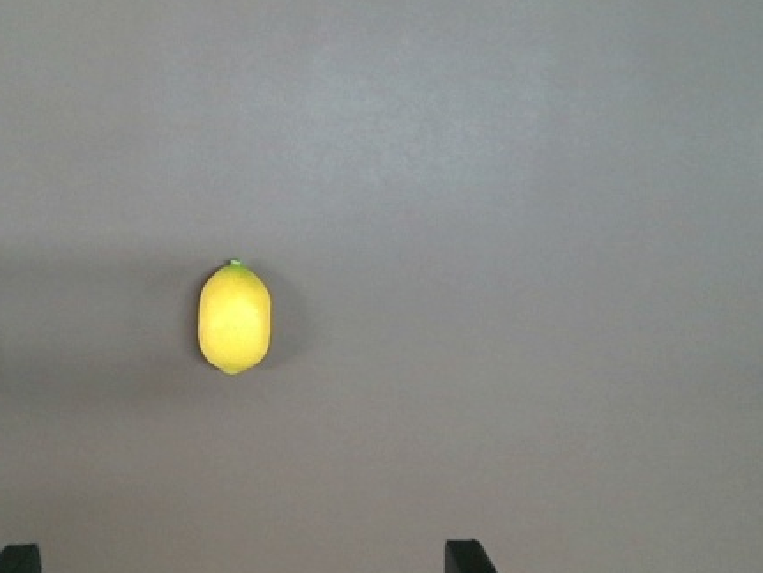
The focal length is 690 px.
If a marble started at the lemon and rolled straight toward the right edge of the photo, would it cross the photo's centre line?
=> Yes
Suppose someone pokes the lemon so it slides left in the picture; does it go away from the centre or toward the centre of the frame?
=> Away from the centre
